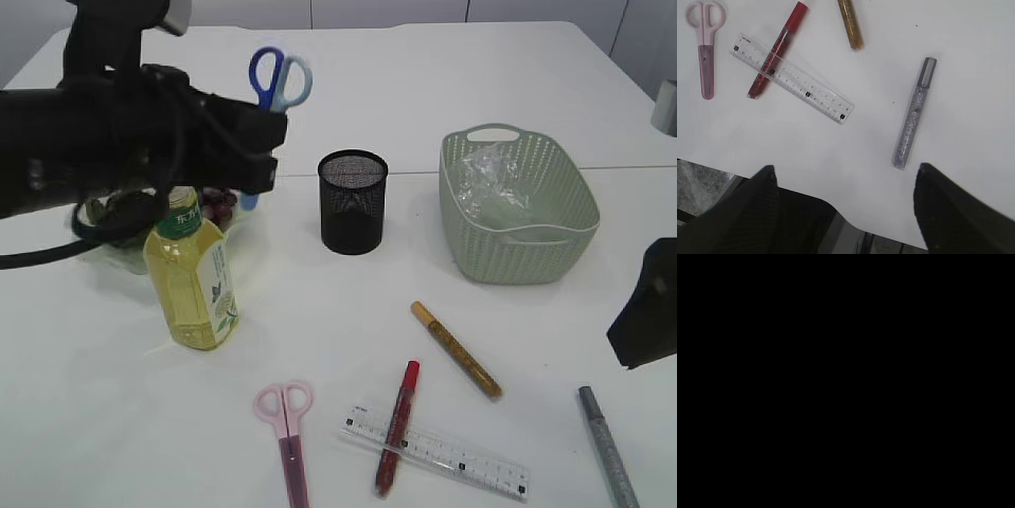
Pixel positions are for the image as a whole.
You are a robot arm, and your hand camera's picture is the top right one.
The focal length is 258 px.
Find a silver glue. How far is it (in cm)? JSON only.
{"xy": [914, 113], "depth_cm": 28.8}
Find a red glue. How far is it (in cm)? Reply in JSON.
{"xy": [778, 50], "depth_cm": 31.0}
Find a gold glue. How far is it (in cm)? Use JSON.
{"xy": [851, 24], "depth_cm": 29.0}
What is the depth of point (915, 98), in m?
0.288
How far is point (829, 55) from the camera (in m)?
0.310
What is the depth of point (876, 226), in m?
0.322
